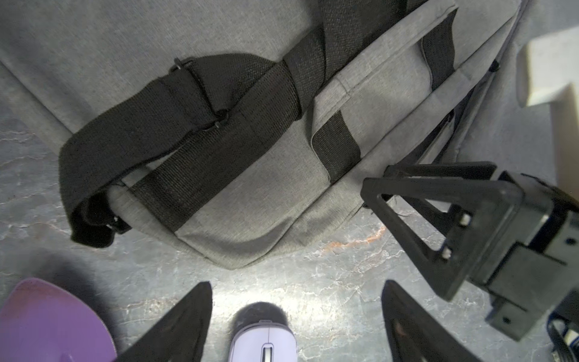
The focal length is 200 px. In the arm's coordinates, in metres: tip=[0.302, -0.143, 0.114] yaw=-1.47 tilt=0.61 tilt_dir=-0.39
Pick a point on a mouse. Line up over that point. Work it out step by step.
Mouse: at (263, 338)
Where the gripper would land: (264, 254)
Gap right in the image ~ 0.004 m
Gap up in the image ~ -0.071 m
Image right, in the arm's axes = (cos(yaw), sin(yaw)) = (cos(-1.47), sin(-1.47)) = (0.101, -0.995)
Image up, in the arm's axes = (-sin(yaw), cos(yaw)) = (0.995, 0.101)
Move = gap right * image right + gap up * image up = 0.004 * (0.101, -0.995) + (-0.071) * (0.995, 0.101) = (-0.070, -0.011) m
Target = tip + move = (0.302, -0.143) + (-0.070, -0.011) = (0.232, -0.154) m
Length of the move = sqrt((-0.070)**2 + (-0.011)**2) = 0.071 m
Lined up already (within 0.02 m)? 0.071 >= 0.02, so no
